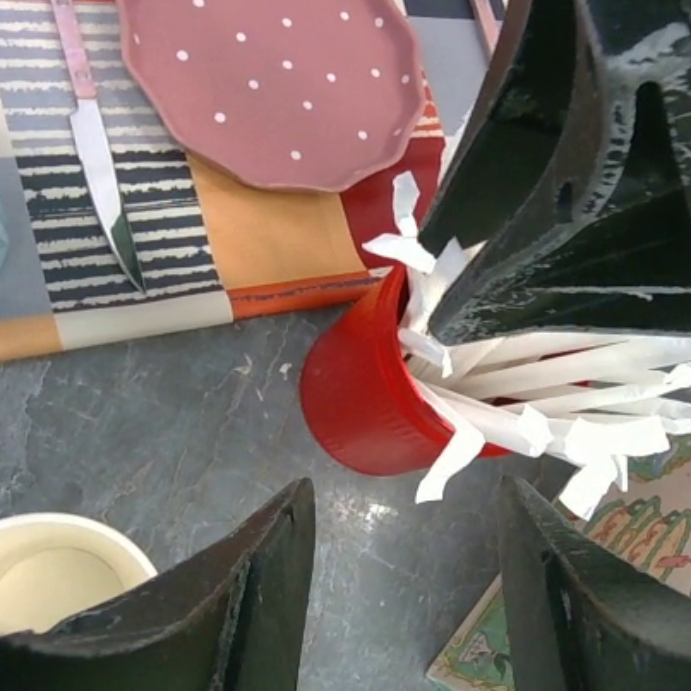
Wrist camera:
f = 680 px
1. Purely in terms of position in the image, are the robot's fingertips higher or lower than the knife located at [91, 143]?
lower
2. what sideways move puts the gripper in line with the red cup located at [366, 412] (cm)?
2.1 centimetres left
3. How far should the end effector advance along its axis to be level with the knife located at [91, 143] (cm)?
28.2 centimetres
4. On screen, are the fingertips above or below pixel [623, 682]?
above
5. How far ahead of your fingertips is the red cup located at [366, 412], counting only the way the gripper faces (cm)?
12.6 centimetres
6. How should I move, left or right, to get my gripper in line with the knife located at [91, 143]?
left
